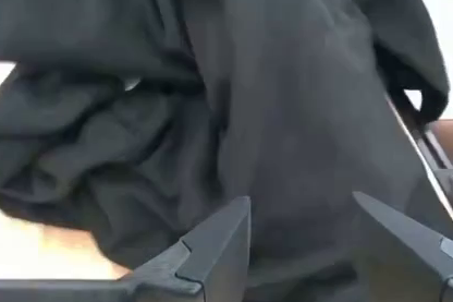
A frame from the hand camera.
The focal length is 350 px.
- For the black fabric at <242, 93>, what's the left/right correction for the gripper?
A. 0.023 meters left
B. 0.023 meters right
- A
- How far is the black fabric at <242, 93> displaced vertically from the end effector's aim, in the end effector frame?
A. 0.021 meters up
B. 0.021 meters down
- A
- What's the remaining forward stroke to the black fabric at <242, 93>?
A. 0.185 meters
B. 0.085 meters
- B
